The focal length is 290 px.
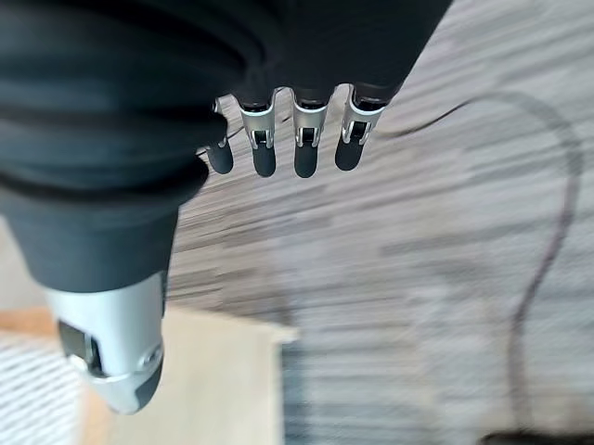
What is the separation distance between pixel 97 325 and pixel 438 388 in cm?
49.3

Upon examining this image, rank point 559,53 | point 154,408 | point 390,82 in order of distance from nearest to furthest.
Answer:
point 390,82
point 154,408
point 559,53

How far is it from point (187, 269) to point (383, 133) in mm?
546

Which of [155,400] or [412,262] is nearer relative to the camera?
[155,400]

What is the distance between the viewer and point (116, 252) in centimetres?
6.1

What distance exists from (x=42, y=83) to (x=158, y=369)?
0.09 m

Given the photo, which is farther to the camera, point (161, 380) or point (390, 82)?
point (161, 380)

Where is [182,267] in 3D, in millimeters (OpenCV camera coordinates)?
(-254, 78, 740)

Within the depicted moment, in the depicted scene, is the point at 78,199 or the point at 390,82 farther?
the point at 390,82

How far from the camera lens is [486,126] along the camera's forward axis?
0.51m

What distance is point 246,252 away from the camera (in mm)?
661

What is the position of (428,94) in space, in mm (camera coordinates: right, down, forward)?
(288, -282, 582)

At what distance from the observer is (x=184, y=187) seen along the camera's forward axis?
0.06m

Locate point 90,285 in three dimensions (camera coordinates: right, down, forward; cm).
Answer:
(-4.2, 1.1, 6.5)

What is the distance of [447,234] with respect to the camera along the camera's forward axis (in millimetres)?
486

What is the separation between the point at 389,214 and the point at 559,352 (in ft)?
0.98

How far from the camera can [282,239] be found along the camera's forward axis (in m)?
0.63

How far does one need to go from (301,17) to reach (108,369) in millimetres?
98

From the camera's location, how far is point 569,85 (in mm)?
472

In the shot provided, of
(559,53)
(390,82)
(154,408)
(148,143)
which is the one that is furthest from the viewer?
(559,53)

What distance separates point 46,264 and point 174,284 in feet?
2.36

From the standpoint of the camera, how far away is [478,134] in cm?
51.3

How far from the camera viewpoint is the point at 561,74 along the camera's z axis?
482 mm
